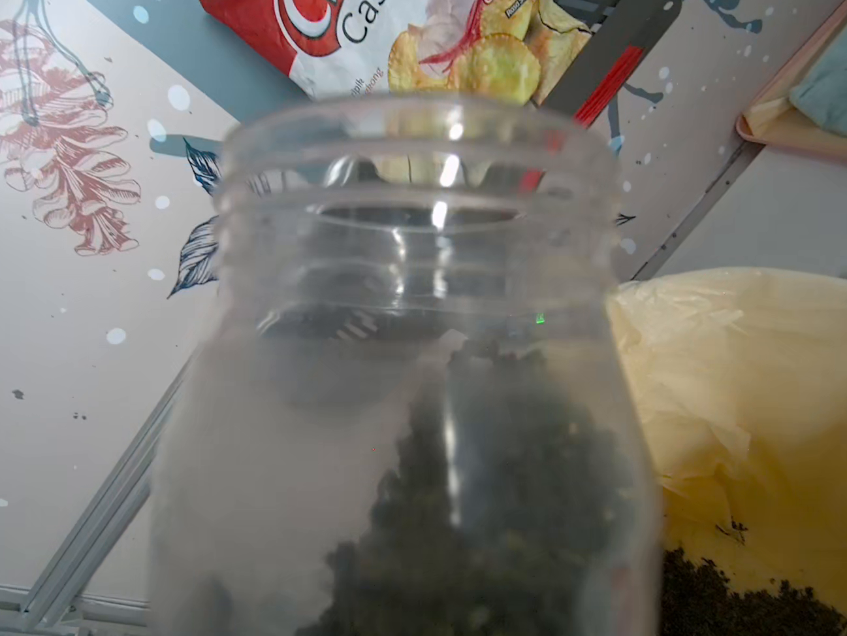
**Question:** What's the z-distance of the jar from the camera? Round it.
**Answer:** 11 cm

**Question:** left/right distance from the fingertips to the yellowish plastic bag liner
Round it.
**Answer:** right by 26 cm

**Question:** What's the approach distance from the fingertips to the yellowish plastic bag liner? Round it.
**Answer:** 15 cm

